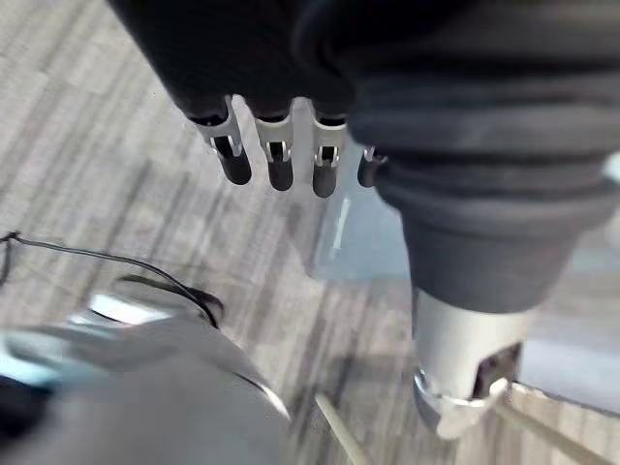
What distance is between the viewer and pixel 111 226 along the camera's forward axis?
0.527 m

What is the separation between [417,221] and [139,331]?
9.16 inches

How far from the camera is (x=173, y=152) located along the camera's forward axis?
22.39 inches

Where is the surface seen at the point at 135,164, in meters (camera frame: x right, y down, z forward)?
(-0.341, -0.148, 0.548)

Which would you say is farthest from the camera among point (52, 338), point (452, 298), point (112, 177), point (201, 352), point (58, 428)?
point (112, 177)

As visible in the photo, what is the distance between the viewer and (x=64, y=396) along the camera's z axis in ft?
0.461

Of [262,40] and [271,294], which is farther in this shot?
[271,294]

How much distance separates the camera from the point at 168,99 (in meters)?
0.575

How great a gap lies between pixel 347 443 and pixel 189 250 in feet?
1.396

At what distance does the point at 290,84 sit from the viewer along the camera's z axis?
0.206 feet

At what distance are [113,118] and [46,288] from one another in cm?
32.1

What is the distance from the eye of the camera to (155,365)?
0.595 feet

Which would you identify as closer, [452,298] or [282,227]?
[452,298]

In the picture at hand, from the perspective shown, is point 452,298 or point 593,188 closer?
point 593,188

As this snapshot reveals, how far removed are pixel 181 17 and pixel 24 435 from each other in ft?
0.558

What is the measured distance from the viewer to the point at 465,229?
0.065m

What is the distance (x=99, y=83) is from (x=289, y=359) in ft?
2.093

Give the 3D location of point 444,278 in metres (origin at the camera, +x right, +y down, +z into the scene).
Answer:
(0.034, 0.009, 0.079)

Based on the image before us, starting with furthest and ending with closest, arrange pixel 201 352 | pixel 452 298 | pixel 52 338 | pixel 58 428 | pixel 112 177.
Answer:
pixel 112 177 > pixel 201 352 > pixel 52 338 > pixel 58 428 > pixel 452 298

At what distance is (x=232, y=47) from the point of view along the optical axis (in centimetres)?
5.4

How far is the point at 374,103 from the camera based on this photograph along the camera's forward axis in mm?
54

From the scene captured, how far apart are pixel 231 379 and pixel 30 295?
495mm

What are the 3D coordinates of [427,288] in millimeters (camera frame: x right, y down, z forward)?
(32, 13, 86)
